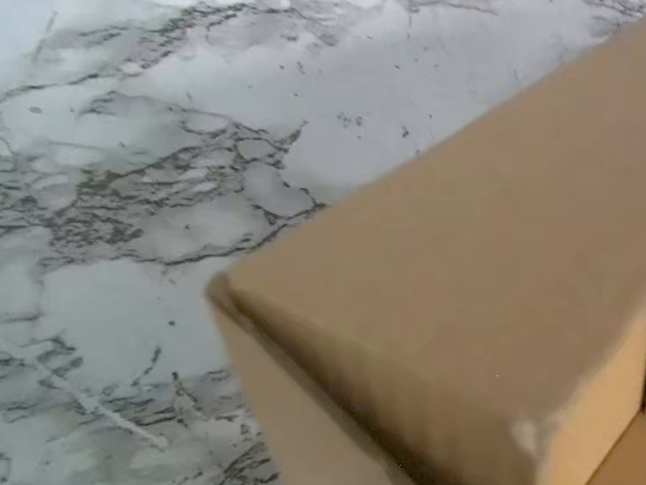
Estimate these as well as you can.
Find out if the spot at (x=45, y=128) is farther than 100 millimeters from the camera yes
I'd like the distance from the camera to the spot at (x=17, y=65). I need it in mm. 235
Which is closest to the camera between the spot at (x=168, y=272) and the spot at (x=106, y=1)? spot at (x=168, y=272)
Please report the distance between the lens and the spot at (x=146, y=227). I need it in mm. 220
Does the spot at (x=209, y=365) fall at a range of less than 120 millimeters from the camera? no
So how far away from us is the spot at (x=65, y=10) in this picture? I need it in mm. 246
